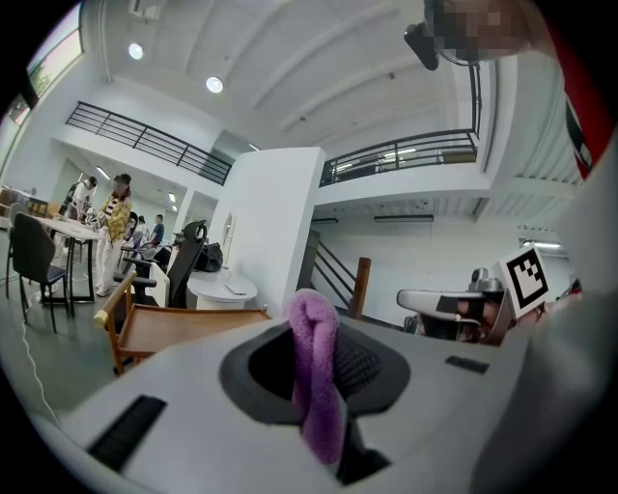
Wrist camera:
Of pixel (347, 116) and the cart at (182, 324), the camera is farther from pixel (347, 116).
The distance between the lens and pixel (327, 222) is 3.53 m.
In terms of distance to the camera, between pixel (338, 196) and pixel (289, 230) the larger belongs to pixel (338, 196).
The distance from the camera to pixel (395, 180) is 1.95 m.
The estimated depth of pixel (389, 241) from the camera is 2.87 m.
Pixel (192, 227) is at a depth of 0.83 m.
